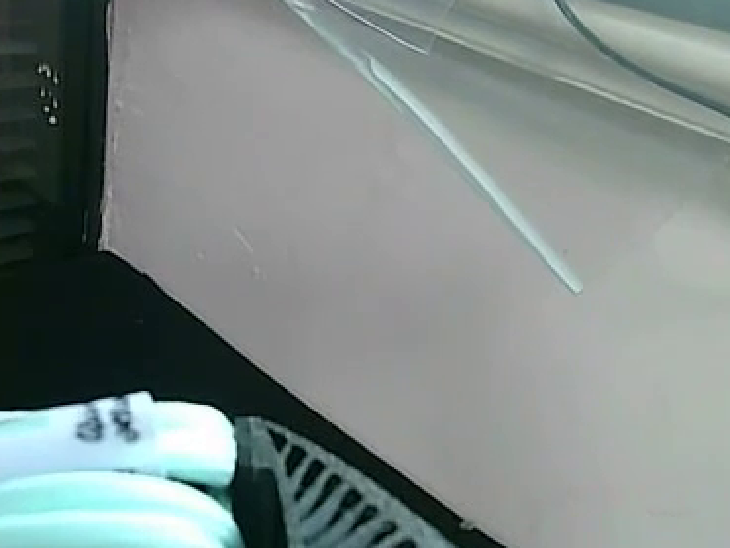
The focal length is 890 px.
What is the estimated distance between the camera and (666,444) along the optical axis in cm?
42.0

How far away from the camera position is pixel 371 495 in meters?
0.108

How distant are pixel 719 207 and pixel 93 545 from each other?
319 millimetres

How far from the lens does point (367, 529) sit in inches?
4.03

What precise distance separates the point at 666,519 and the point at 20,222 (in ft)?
1.497

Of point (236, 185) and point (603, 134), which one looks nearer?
point (603, 134)

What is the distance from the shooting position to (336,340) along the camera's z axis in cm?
54.0

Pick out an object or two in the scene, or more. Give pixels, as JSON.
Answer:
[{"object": "mint-green loop strap", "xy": [34, 523]}]

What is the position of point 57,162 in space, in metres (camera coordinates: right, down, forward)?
(-0.220, -0.081, 0.620)

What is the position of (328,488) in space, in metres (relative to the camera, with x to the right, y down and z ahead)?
(-0.004, 0.026, 0.109)

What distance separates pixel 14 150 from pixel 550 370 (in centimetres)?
38.2

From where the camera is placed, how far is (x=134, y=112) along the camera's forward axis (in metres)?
0.592

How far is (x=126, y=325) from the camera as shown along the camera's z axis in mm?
633

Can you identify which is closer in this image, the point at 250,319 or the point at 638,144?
the point at 638,144

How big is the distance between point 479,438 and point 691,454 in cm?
11.4

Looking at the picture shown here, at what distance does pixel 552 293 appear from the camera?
0.431m

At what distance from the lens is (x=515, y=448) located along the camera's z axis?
48.0 cm
